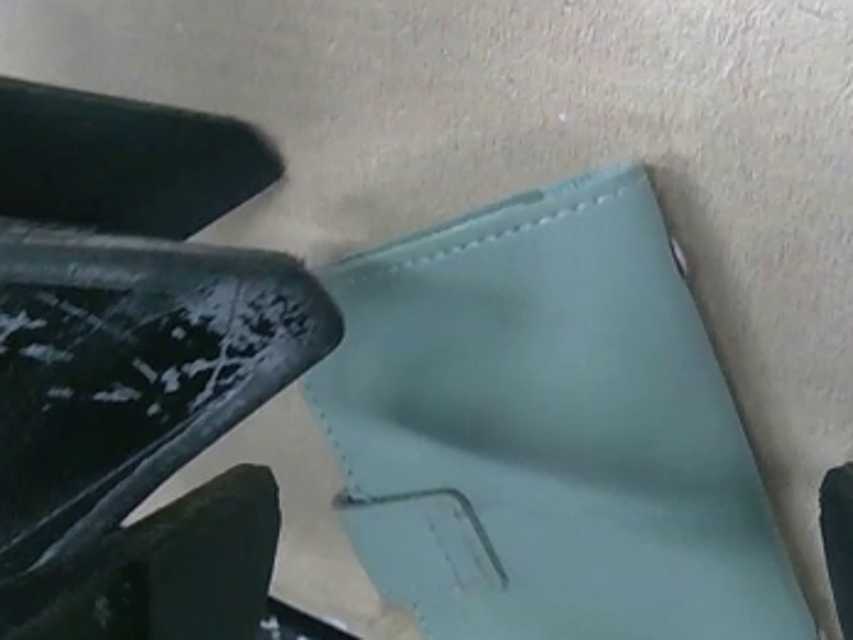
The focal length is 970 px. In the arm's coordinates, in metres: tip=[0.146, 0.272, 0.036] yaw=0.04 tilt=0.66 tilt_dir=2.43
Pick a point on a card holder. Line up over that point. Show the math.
Card holder: pixel (525, 408)
Where the gripper would land: (567, 467)
Gap right in the image ≈ -0.007 m
Gap up in the image ≈ 0.010 m
Image right, in the arm's axes = (cos(yaw), sin(yaw)) = (cos(0.04), sin(0.04)) = (0.999, 0.040)
Image up, in the arm's axes = (-sin(yaw), cos(yaw)) = (-0.040, 0.999)
Move = gap right × image right + gap up × image up = -0.007 × (0.999, 0.040) + 0.010 × (-0.040, 0.999) = (-0.007, 0.010) m
Target = tip + move = (0.146, 0.272) + (-0.007, 0.010) = (0.139, 0.282) m
Length of the move = √((-0.007)² + 0.010²) = 0.012 m
Already lined up (within 0.02 m)? 0.012 < 0.02, so yes
